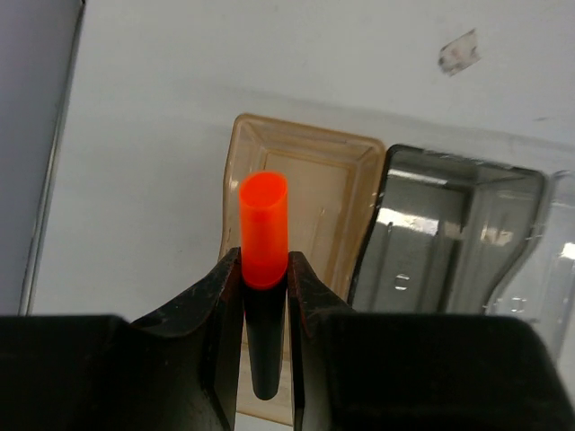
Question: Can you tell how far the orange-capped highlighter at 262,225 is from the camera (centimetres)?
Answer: 10.5 centimetres

